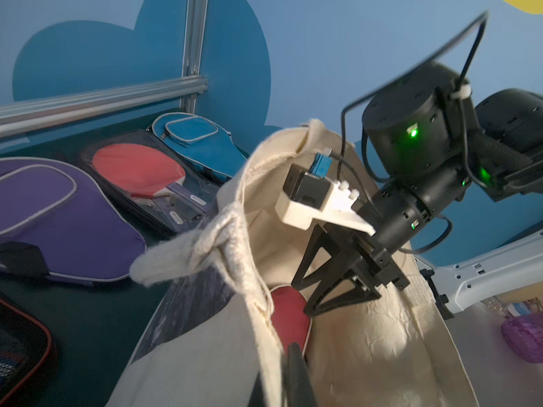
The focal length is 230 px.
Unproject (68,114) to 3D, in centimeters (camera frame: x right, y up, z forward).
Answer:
(-36.2, 14.8, 43.2)

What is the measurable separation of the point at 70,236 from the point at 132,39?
41.1 cm

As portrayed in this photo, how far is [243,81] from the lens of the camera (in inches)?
25.59

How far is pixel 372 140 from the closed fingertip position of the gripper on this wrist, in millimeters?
164

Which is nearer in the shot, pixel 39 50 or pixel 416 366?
pixel 416 366

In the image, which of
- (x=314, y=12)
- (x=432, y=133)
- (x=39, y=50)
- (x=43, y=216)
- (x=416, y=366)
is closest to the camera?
(x=432, y=133)

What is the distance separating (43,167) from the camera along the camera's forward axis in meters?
0.38

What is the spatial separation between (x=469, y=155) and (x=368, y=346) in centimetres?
20.5

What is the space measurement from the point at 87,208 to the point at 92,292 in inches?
5.11

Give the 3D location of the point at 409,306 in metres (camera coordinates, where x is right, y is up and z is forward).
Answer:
(0.149, -0.104, 0.233)

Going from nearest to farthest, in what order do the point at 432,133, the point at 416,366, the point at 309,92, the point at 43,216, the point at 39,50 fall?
the point at 432,133 < the point at 416,366 < the point at 43,216 < the point at 39,50 < the point at 309,92

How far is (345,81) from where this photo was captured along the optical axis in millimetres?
550

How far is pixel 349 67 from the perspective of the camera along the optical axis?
1.749ft

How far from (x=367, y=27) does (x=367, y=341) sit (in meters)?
0.55

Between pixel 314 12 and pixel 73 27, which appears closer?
pixel 73 27

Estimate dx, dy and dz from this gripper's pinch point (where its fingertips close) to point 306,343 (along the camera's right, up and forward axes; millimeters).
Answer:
(48, -134, 225)

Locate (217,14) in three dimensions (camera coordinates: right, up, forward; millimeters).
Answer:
(-132, 437, 598)

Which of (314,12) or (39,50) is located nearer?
(39,50)

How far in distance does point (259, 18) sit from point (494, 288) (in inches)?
27.30

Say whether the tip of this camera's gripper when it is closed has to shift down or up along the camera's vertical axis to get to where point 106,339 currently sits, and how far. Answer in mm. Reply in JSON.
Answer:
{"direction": "down", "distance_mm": 105}

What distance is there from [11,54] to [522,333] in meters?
1.19

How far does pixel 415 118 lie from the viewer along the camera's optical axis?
0.535ft

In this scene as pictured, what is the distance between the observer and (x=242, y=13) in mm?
575

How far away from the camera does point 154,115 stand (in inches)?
23.98

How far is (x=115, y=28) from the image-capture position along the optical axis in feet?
1.58

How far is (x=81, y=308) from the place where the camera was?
0.30 m

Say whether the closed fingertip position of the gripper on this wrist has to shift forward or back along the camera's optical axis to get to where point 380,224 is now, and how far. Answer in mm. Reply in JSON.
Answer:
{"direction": "forward", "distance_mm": 117}
